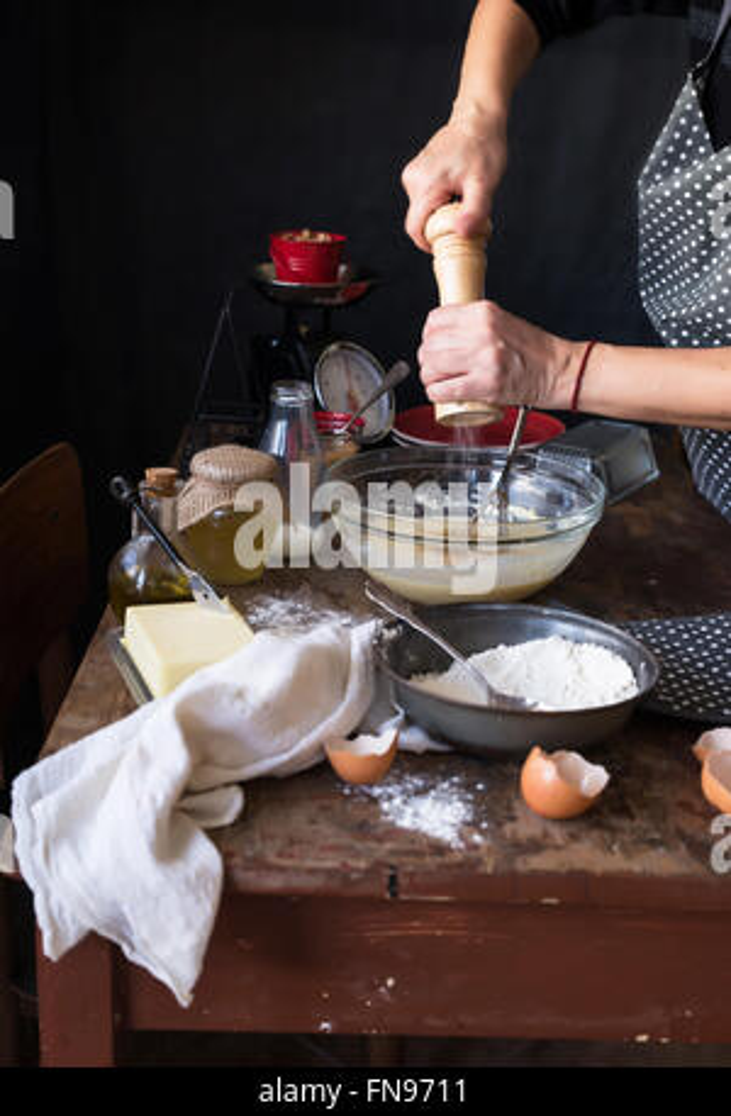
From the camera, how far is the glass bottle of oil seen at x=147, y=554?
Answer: 138 centimeters
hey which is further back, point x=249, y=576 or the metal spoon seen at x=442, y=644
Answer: Point x=249, y=576
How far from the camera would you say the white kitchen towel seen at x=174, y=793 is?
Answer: 113 centimeters
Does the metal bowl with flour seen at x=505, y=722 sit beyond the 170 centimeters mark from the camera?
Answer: No
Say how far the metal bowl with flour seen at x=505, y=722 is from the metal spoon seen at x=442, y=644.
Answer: 10 centimeters
